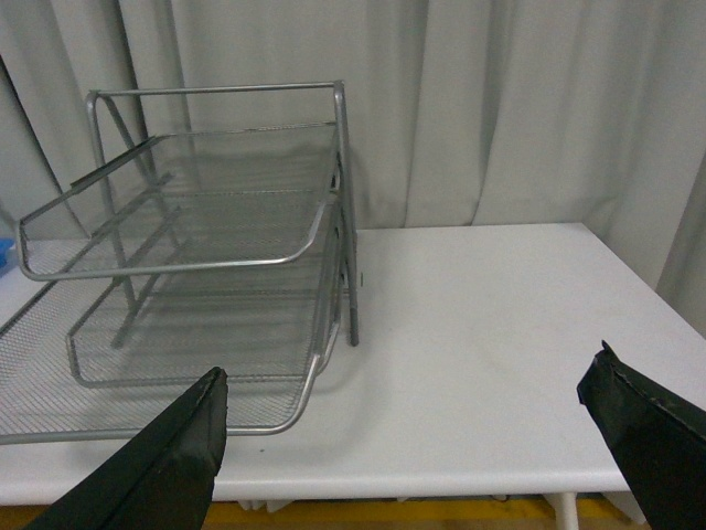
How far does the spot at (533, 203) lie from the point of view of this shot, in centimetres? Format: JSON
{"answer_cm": 70.4}
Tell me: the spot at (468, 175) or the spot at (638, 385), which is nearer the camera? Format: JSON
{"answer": "spot at (638, 385)"}
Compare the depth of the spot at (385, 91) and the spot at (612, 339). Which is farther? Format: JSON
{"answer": "spot at (385, 91)"}
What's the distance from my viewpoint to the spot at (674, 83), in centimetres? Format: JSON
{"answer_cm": 58.4}
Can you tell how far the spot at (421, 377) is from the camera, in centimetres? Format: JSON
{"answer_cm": 45.5}
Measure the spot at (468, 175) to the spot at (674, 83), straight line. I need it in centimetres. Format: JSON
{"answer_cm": 29.0}
